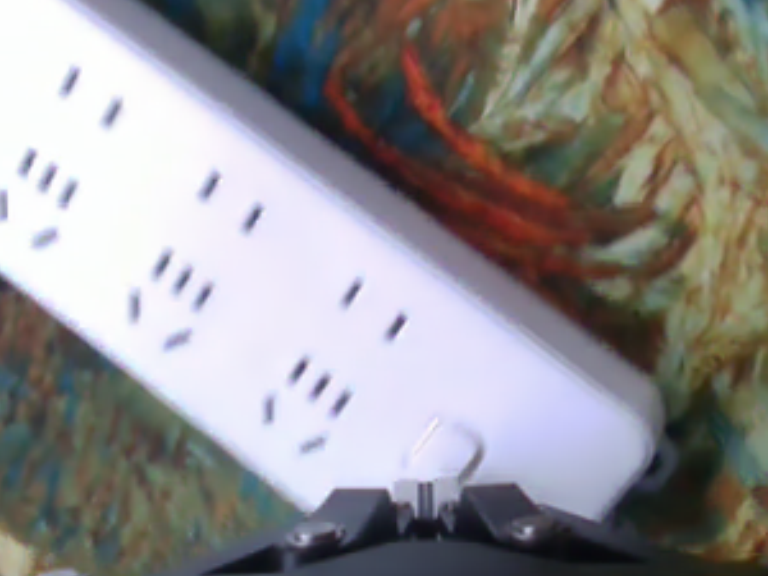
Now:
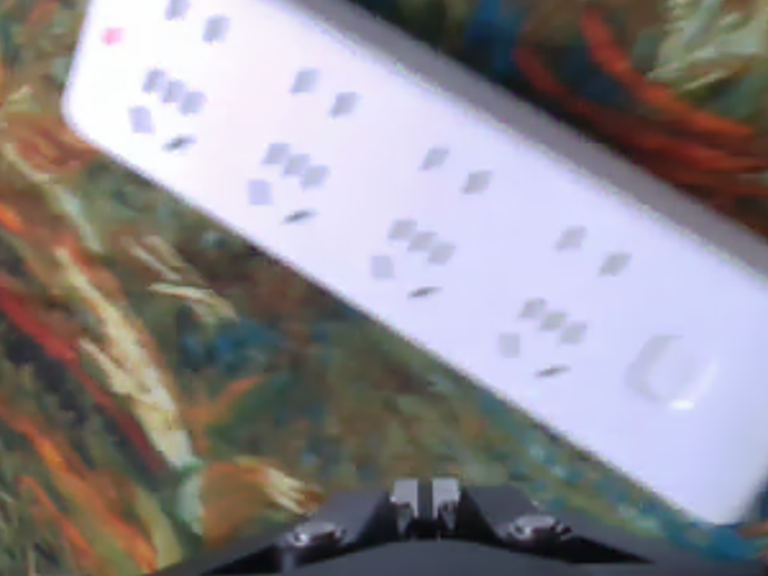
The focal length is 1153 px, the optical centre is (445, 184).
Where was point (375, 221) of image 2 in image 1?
[132, 251]
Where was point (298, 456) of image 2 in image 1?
[30, 524]
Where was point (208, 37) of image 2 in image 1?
out of view
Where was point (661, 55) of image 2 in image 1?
[483, 107]
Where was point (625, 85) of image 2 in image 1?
[440, 137]
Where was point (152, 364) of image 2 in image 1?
out of view
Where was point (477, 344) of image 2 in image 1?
[241, 411]
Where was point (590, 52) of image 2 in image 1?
[407, 96]
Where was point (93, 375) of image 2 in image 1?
out of view
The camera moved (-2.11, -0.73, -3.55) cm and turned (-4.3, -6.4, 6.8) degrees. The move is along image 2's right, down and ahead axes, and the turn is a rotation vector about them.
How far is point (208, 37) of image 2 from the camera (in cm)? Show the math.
In image 1: out of view, so can't triangulate
Estimated depth ≈ 31.9 cm
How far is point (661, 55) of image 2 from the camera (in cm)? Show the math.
In image 1: (483, 107)
Lens distortion: small
Without the rotation = (483, 107) rotated by (4.3, 6.4, -6.8) degrees = (599, 7)
Parallax in x = 599 - 661 = -62 px
Pixels from centre = 599 - 445 = 154 px
Depth = (focal length · move right - pixels from centre · move ahead) / parallax = (1153 · (-2.11) - 154 · (-3.55)) / (-62) = (-2432.83 - (-546.7)) / (-62) = -1886.13 / (-62) = 30.4 cm
